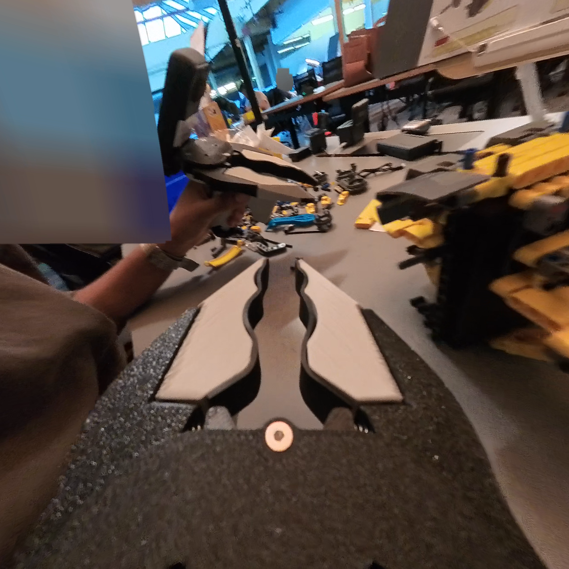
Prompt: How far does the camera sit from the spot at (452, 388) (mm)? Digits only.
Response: 155

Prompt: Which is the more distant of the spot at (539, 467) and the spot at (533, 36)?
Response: spot at (533, 36)

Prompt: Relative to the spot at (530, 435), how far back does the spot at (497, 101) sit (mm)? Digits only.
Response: 1359

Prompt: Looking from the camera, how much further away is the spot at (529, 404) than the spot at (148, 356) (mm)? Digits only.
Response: 62

